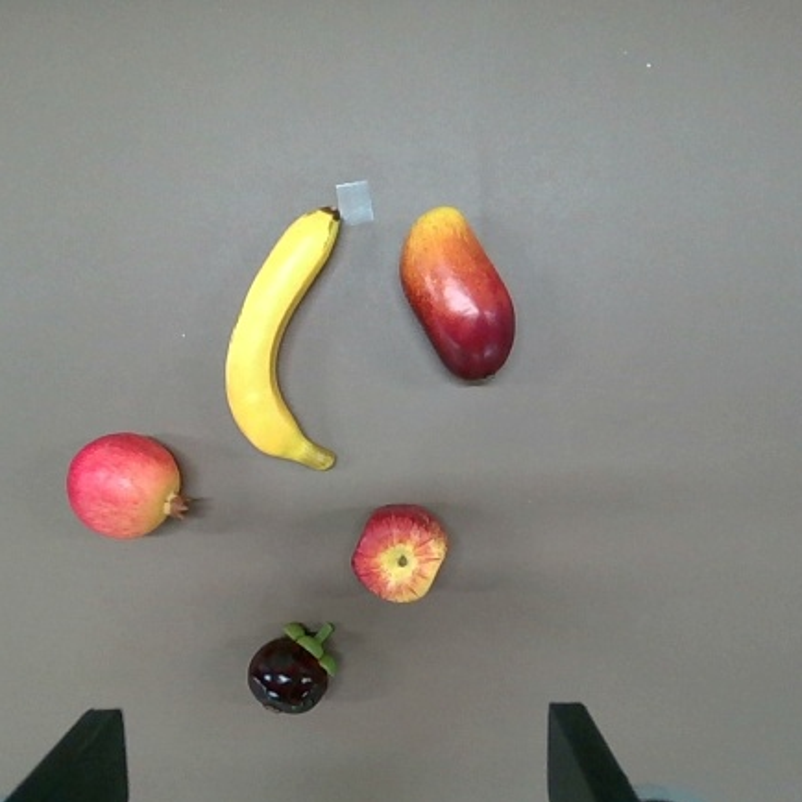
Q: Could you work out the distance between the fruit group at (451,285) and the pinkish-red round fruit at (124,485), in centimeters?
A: Approx. 26.3 centimeters.
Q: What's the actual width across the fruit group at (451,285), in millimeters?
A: Approx. 61 millimeters.
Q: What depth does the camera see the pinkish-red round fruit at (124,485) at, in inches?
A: Approx. 19.6 inches.
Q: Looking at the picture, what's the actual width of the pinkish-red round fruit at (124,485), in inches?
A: Approx. 3.1 inches.
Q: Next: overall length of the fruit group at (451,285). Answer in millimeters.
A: Approx. 117 millimeters.
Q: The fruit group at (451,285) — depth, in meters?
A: Approx. 0.478 meters.
